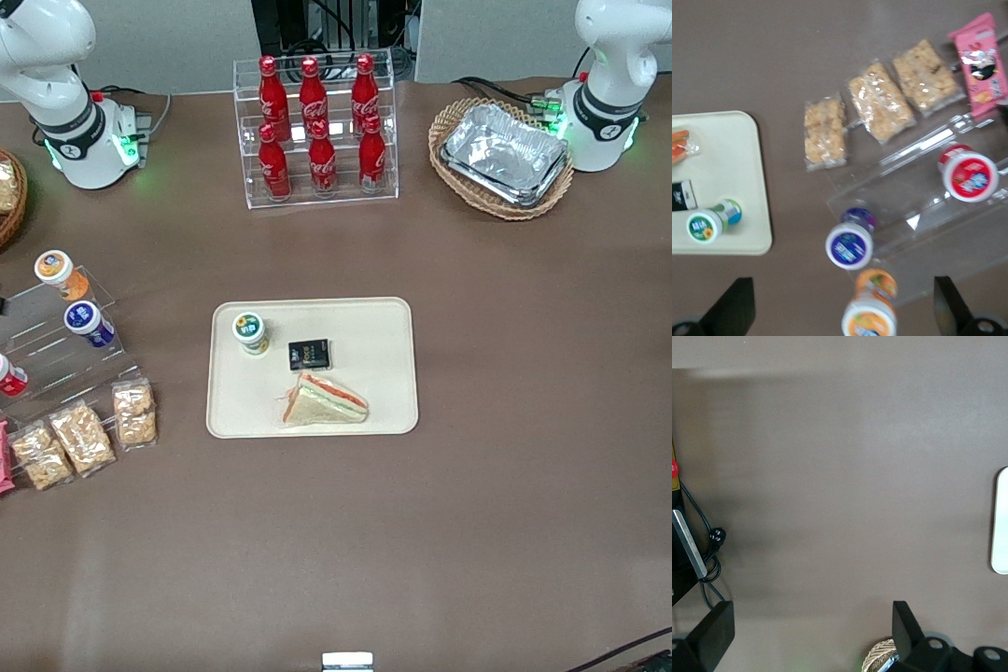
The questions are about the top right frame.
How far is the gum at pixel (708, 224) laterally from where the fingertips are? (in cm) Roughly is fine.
That's 25 cm left.
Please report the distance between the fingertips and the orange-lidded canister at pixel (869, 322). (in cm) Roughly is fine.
roughly 19 cm
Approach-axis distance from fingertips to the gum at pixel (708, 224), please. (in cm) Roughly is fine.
About 33 cm, forward only.
